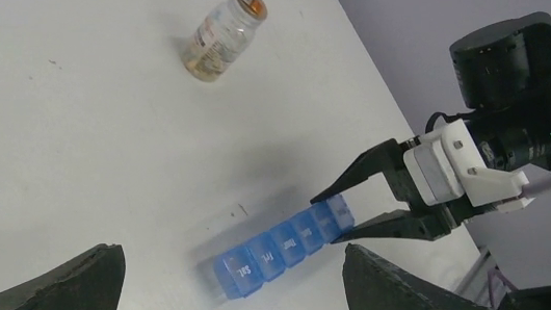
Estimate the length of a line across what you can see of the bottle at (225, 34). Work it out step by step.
Real size ≈ 4.8 cm
Edges: (207, 17), (242, 51)
Size in the image = √((242 - 207)² + (51 - 17)²) = 49 px
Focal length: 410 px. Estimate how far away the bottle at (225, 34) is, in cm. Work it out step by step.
Distance = focal length · real size / size in the image = 410 · 4.8 / 49 = 40.2 cm
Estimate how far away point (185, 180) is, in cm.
38.0
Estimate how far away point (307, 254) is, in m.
0.38
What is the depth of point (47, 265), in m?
0.28
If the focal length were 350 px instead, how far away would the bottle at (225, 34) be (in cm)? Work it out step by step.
Distance = focal length · real size / size in the image = 350 · 4.8 / 49 = 34.3 cm
